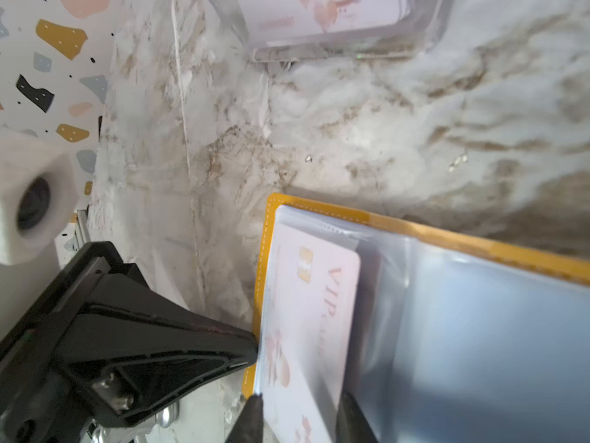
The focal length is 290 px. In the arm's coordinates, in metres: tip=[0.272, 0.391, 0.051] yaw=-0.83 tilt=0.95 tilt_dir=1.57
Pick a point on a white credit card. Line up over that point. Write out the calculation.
White credit card: at (309, 310)
Going straight down, the gripper lands at: (324, 397)
Gap right in the image ~ -0.005 m
Gap up in the image ~ 0.028 m
Image right, in the arm's axes = (cos(yaw), sin(yaw)) = (cos(-0.83), sin(-0.83)) = (0.675, -0.738)
Image up, in the arm's axes = (-sin(yaw), cos(yaw)) = (0.738, 0.675)
Move = gap right * image right + gap up * image up = -0.005 * (0.675, -0.738) + 0.028 * (0.738, 0.675) = (0.017, 0.023) m
New position = tip + move = (0.272, 0.391) + (0.017, 0.023) = (0.289, 0.414) m
Length of the move = sqrt(0.017**2 + 0.023**2) = 0.029 m
Lined up already (within 0.02 m)? 0.029 >= 0.02, so no
